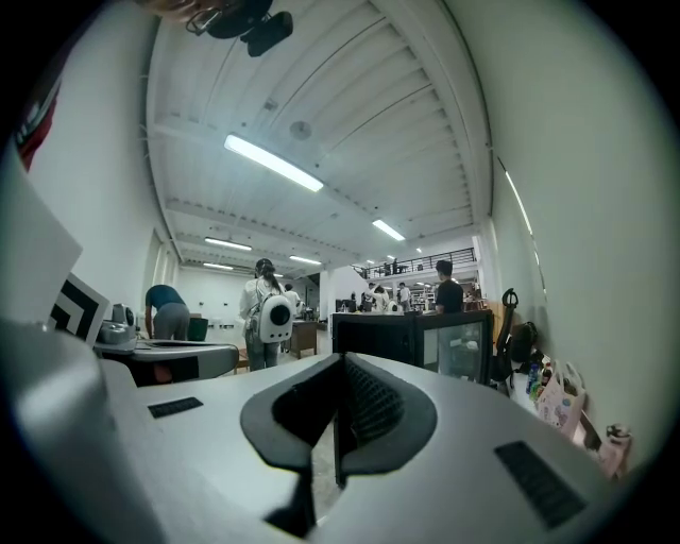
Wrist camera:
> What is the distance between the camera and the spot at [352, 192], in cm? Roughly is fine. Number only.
265
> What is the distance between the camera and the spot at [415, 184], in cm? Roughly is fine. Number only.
239
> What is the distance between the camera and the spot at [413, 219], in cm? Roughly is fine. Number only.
351
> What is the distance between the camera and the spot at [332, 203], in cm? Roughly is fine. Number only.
294
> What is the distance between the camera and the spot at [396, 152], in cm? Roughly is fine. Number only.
180
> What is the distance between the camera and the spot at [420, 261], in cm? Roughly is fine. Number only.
452
